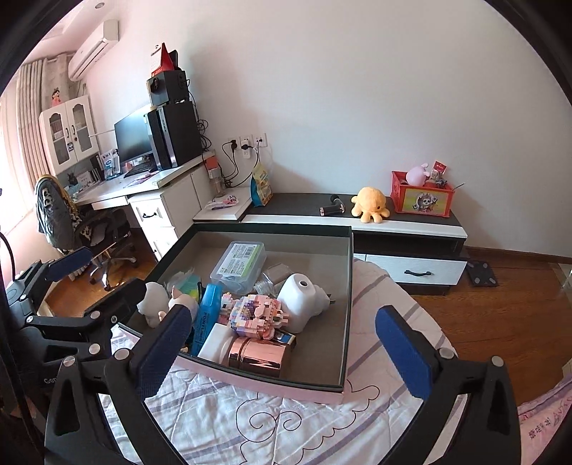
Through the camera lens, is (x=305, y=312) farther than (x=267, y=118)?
No

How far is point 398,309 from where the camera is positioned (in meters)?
0.25

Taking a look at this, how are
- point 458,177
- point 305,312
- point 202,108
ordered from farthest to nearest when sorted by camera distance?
1. point 202,108
2. point 458,177
3. point 305,312

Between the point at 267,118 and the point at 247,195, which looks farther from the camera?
the point at 247,195

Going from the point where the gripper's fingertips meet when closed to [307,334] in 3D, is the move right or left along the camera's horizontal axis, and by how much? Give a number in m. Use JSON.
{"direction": "right", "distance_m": 0.029}

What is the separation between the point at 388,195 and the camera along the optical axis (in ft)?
3.88

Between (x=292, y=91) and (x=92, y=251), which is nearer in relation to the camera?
(x=292, y=91)

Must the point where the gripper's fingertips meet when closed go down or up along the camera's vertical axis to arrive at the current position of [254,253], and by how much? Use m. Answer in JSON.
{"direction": "up", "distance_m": 0.024}

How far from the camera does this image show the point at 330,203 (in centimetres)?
116.9

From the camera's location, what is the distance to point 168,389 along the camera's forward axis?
19.3 centimetres

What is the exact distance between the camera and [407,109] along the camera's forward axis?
34.13 inches

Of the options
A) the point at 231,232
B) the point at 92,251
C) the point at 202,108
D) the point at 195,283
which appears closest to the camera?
the point at 195,283

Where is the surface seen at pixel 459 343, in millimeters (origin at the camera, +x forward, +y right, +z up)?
(754, 893, -497)

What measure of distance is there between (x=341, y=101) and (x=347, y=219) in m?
0.64

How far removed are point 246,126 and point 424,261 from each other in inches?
48.64

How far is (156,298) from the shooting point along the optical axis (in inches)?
9.48

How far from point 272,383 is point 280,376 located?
0.02 metres

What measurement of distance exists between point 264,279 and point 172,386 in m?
0.19

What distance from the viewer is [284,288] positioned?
0.807 ft

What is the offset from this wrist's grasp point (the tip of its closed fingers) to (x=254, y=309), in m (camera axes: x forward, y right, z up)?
(0.102, -0.031, -0.033)

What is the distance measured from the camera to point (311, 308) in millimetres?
232

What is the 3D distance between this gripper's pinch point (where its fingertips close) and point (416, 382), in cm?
8.7

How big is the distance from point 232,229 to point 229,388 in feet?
0.83

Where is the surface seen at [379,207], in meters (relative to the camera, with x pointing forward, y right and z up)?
(0.967, 0.462, 0.180)

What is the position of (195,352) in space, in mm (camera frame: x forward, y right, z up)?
(214, -97, -121)

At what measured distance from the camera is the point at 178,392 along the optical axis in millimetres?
191

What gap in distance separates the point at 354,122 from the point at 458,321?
3.988ft
